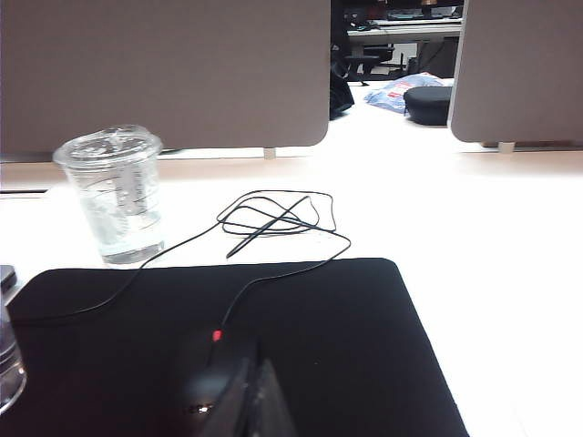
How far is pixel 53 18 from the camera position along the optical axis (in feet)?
2.001

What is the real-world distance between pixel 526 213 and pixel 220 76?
48.0 centimetres

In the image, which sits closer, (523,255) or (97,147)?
(97,147)

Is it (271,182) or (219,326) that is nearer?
(219,326)

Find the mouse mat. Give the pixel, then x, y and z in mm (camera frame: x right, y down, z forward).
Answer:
[363,346], at (51, 99, 318)

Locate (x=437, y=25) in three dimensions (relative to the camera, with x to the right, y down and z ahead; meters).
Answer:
(0.961, -1.304, 2.838)

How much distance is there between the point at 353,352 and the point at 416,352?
4.7 centimetres

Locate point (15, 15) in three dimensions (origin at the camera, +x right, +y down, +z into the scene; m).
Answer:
(-0.414, -0.297, 0.607)

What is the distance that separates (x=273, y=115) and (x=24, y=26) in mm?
391

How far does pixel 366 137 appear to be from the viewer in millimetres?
835

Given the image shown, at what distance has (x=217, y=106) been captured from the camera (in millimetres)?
674

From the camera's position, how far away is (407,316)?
0.350 meters

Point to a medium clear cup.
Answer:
[114,196]

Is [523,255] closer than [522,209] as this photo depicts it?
Yes

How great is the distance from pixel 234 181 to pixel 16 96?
375 mm

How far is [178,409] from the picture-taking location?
0.259m

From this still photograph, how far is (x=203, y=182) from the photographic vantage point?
24.93 inches

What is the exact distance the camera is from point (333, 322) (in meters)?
0.342

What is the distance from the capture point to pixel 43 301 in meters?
0.373
